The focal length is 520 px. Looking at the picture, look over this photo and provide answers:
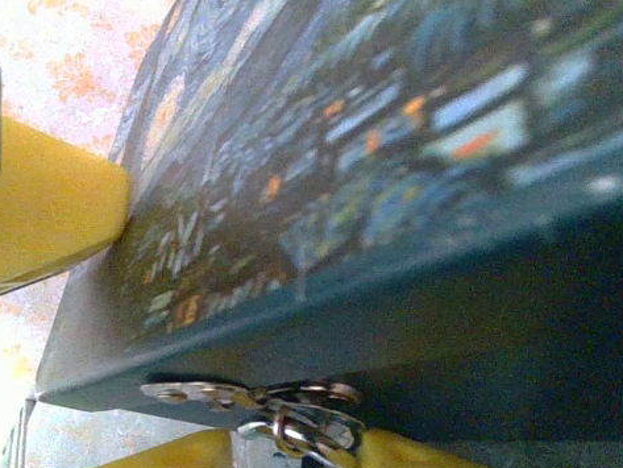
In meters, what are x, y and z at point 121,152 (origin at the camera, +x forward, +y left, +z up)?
(0.151, 0.056, 0.024)

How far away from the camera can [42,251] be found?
11.0 cm

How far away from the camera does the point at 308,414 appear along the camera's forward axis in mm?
89

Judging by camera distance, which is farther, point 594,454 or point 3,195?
point 3,195

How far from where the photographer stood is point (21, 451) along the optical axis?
1.746ft

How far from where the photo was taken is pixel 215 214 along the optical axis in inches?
2.95

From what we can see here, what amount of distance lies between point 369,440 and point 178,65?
97 millimetres

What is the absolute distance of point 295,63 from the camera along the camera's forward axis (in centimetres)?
7.4

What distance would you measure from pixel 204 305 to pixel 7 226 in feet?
0.23

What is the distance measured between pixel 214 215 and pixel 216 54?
44 millimetres

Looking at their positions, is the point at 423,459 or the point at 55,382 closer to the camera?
the point at 423,459

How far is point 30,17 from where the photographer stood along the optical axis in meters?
0.56

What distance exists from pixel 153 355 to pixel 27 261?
0.06 m

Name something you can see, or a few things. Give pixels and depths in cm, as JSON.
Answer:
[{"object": "silvery hasp", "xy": [195, 393], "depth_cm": 8.0}]

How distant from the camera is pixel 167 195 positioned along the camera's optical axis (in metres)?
0.10

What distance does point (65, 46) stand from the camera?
582 mm

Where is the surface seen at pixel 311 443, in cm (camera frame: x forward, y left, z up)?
(9.1, 0.0, -3.8)

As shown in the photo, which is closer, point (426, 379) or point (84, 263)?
point (426, 379)
